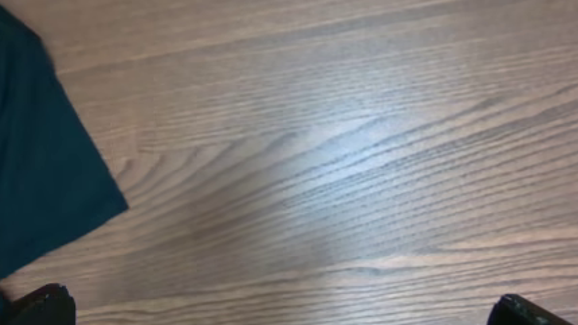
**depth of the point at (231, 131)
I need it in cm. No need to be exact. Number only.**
39

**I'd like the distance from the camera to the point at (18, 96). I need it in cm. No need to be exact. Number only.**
38

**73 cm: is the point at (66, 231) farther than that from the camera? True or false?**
false

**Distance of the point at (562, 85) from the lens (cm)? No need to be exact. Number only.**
39

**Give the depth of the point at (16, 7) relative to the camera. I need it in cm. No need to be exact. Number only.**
40

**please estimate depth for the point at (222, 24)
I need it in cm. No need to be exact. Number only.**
40

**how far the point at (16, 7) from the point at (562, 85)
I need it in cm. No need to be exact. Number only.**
50

